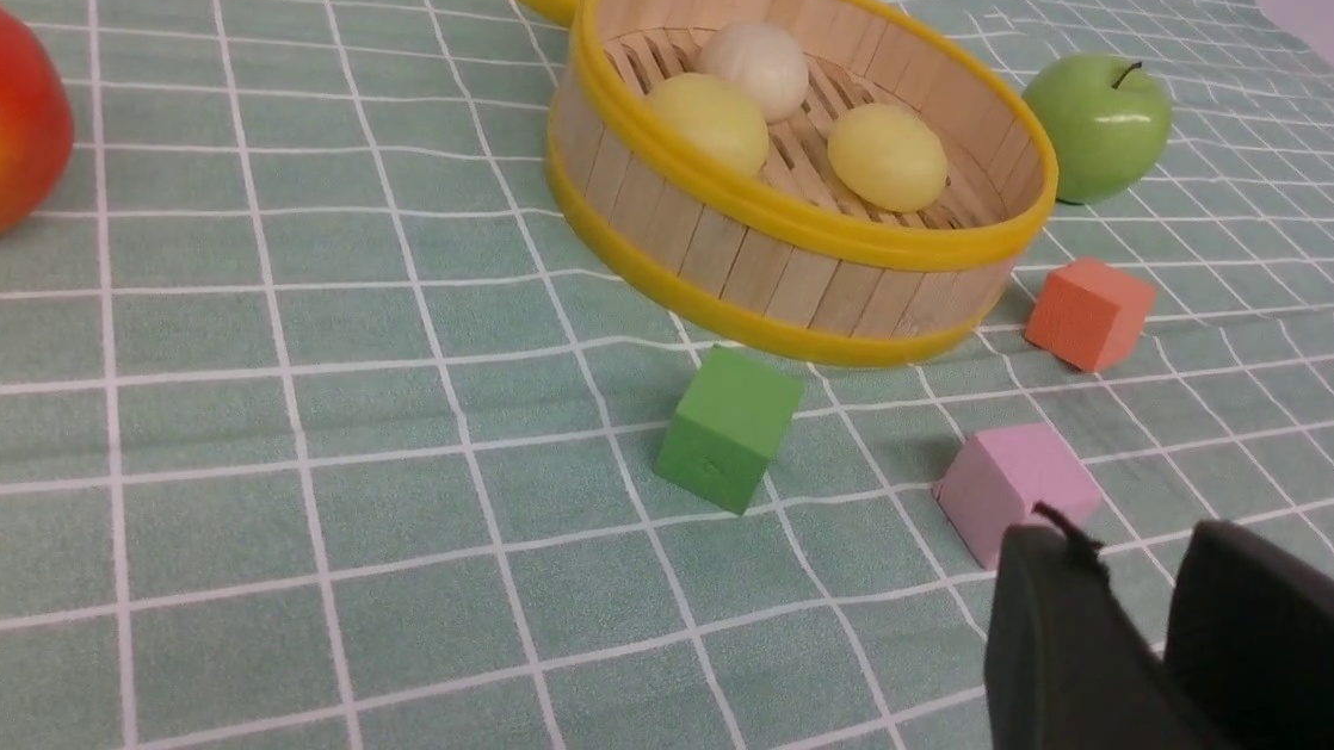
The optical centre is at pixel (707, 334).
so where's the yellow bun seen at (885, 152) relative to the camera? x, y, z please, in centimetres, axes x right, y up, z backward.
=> (7.7, 7.8, -46.2)
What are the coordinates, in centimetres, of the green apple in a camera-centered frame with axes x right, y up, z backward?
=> (19.5, 11.6, -54.0)
